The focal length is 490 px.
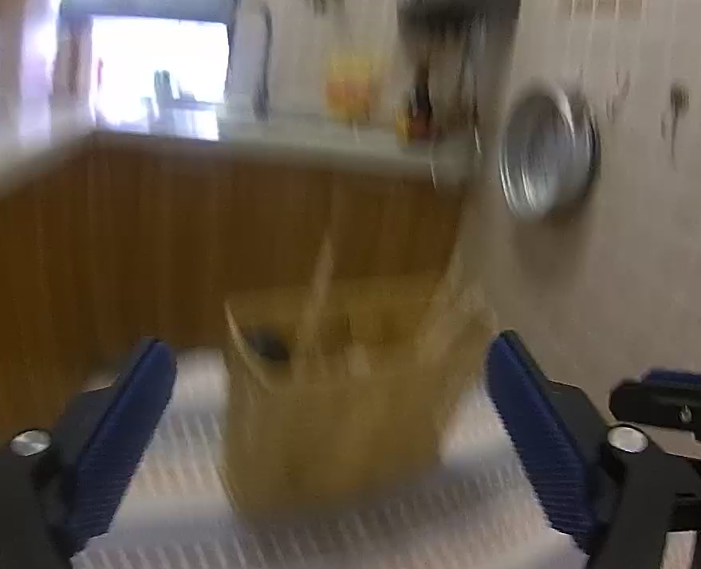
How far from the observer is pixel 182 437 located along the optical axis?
1.249 feet

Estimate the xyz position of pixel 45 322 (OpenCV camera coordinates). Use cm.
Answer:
(-69.6, 11.0, 97.7)

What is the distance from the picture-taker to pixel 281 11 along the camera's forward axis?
151.7 centimetres

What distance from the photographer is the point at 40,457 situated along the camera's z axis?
0.072 metres

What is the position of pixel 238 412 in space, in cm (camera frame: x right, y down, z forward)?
(-6.2, 7.3, 26.6)

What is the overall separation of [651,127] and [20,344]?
4.022 feet

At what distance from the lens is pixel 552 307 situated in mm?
924

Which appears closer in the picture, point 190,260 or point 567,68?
point 567,68

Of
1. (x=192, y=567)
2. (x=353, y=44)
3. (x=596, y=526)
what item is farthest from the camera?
(x=353, y=44)

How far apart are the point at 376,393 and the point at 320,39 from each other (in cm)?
158.9

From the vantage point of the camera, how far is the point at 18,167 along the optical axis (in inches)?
28.48

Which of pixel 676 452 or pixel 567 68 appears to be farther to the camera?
pixel 567 68

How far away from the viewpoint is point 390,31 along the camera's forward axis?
1.595m

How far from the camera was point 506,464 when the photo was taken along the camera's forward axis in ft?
1.399

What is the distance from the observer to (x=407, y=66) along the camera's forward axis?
4.937ft

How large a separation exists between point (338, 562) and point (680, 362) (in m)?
0.555

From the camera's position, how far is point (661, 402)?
0.158 meters

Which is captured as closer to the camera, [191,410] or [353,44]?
[191,410]

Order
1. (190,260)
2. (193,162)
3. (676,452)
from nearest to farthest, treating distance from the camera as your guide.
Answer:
(676,452)
(193,162)
(190,260)

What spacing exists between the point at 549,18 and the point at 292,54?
982mm

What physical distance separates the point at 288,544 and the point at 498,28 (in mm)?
1205

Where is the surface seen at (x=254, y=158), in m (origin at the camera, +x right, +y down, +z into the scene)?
(-0.240, -0.311, 1.184)

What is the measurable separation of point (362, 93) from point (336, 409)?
5.005 ft
